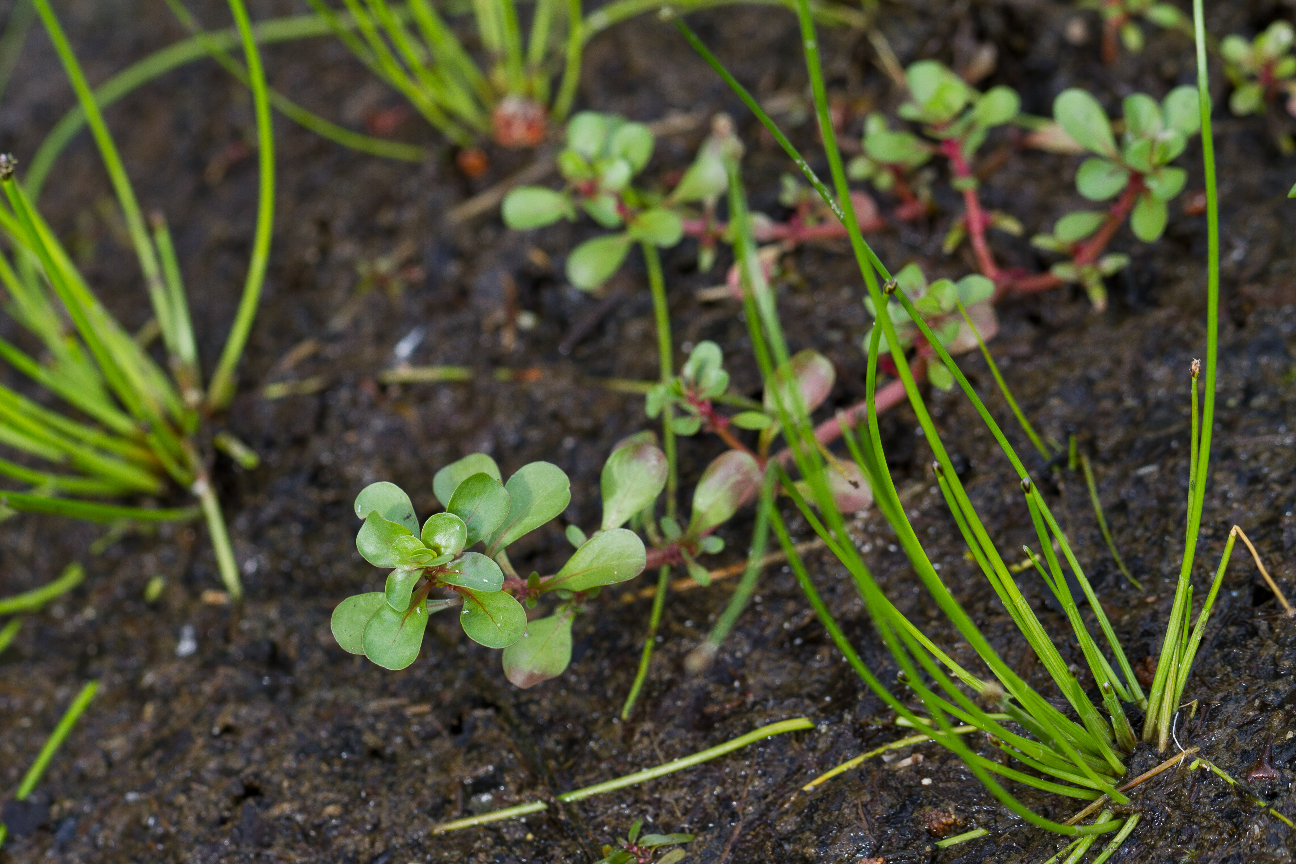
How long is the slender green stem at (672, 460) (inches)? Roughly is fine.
~2 inches.
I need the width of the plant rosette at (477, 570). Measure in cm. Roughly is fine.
~2 centimeters.
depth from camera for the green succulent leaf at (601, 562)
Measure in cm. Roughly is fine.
~11 centimeters.
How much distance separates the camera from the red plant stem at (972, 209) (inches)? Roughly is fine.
~5 inches.
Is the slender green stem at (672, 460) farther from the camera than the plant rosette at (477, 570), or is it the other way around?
The slender green stem.
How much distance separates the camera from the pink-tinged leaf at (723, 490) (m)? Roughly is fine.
~0.12 meters.
